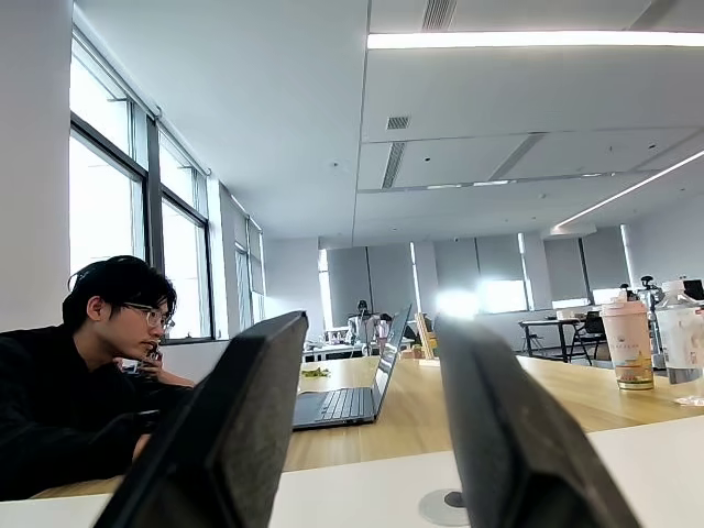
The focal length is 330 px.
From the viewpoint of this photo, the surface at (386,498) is 0.27 meters away.
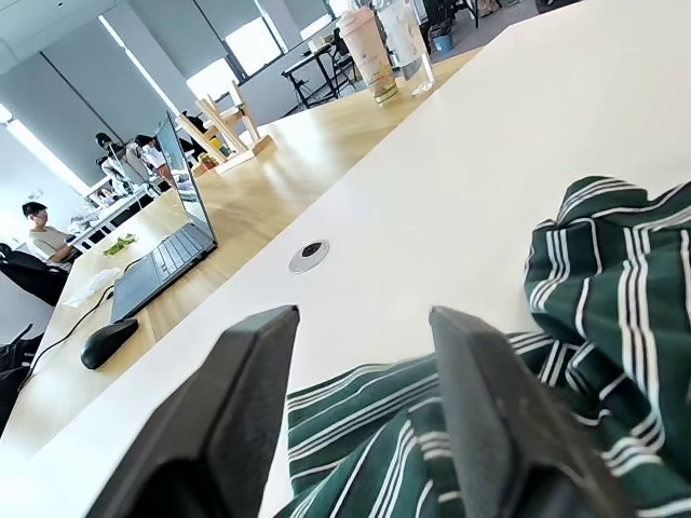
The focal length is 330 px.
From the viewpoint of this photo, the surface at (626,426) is 0.14 meters away.
